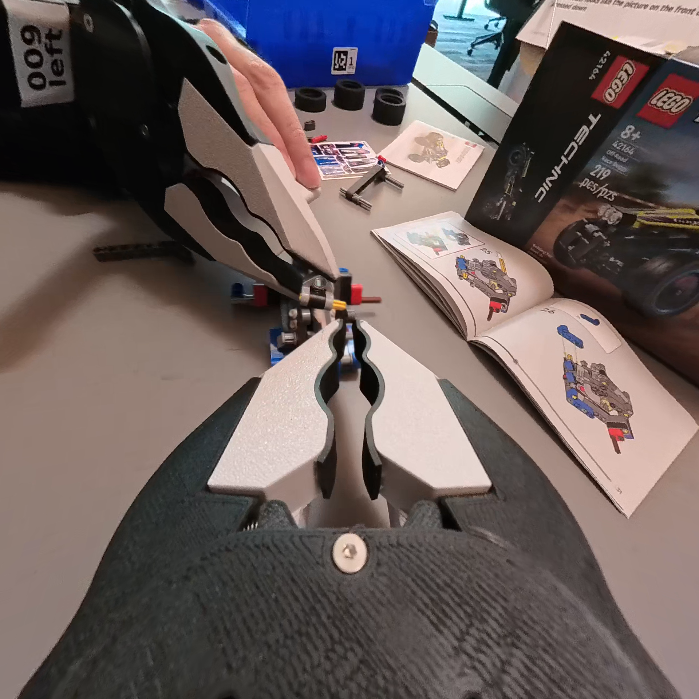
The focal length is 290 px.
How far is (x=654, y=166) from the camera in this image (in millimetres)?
182

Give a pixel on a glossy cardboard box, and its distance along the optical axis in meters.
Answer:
[605,169], 0.200 meters

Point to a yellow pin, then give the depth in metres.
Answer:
(339,303), 0.150 metres

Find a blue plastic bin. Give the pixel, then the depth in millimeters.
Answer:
(321, 37), 396 millimeters

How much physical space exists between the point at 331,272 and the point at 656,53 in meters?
0.222

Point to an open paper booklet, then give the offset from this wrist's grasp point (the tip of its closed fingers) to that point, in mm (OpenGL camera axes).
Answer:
(530, 340), offset (129, -8, -56)

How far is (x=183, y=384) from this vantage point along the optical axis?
0.173 m

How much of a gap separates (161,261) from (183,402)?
0.394 ft

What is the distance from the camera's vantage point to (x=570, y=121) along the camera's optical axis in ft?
0.664

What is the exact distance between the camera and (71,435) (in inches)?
5.93

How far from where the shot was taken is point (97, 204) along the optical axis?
24.4 cm

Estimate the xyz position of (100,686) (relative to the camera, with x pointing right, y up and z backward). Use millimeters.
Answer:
(-32, -43, -37)

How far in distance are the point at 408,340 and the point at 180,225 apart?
159mm

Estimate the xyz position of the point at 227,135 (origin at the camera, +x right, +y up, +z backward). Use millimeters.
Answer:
(-53, 93, -127)

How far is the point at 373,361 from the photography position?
102 mm

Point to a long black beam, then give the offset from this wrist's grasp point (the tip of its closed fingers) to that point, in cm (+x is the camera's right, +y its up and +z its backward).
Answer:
[143, 252], offset (-15.2, 5.7, -6.4)

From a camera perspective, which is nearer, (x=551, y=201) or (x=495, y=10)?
(x=551, y=201)

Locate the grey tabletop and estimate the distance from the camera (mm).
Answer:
(114, 378), 169 mm

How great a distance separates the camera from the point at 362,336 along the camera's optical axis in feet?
0.389

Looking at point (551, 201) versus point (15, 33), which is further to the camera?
point (551, 201)

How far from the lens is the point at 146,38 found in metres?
0.124

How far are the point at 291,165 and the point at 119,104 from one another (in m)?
0.084
